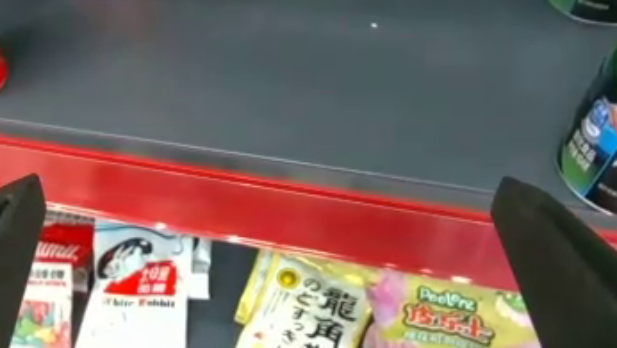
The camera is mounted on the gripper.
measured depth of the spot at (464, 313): 22 in
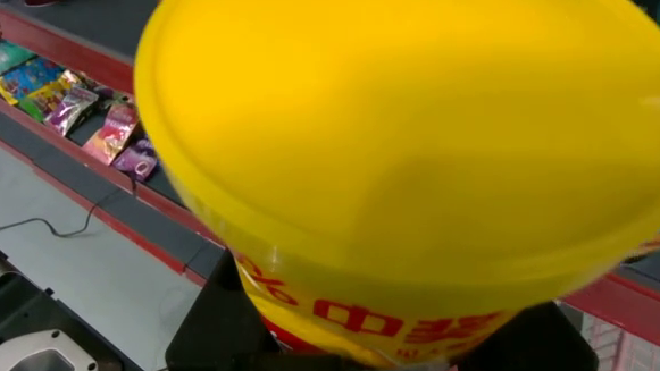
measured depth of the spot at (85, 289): 48 in
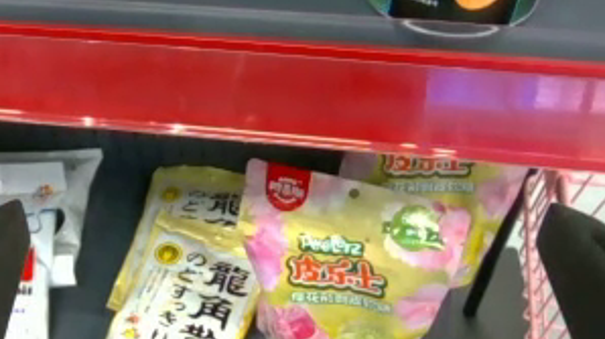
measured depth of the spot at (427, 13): 10 in
